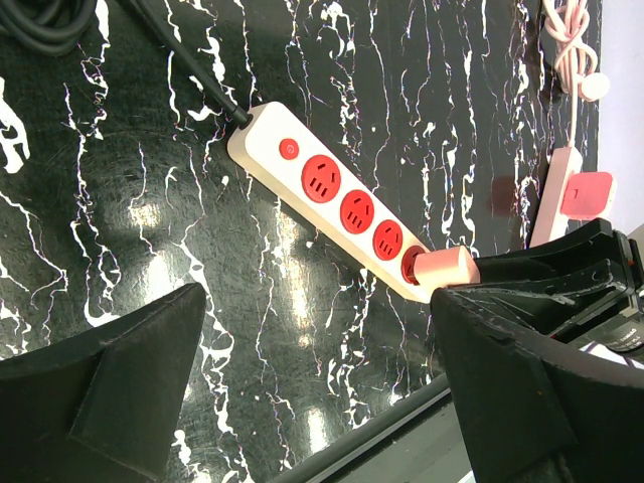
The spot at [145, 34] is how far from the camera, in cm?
24.4 cm
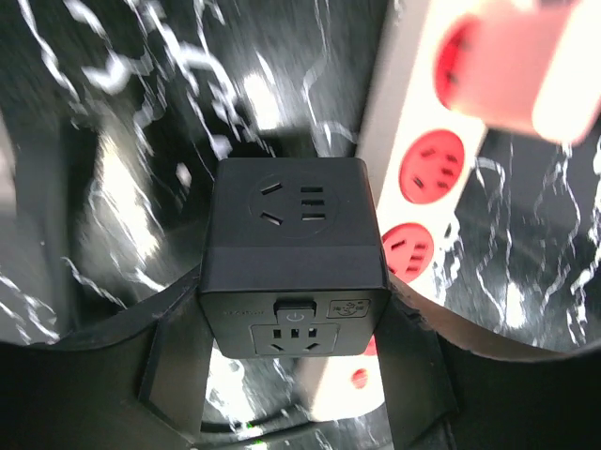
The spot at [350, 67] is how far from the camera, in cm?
16.9 cm
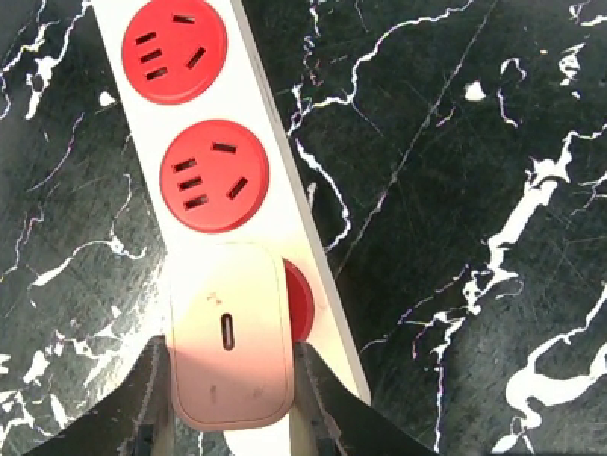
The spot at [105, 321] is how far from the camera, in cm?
22.4 cm
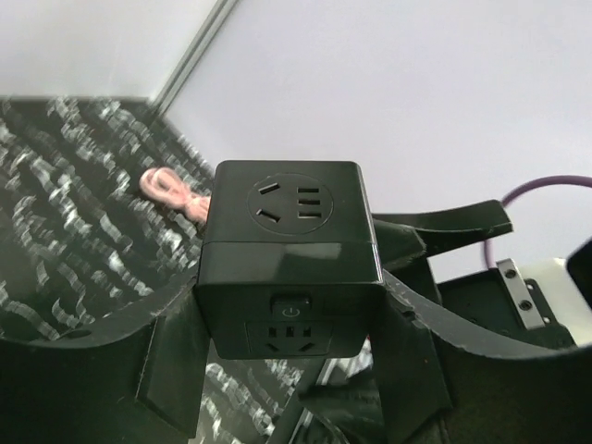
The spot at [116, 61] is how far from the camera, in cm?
72.5 cm
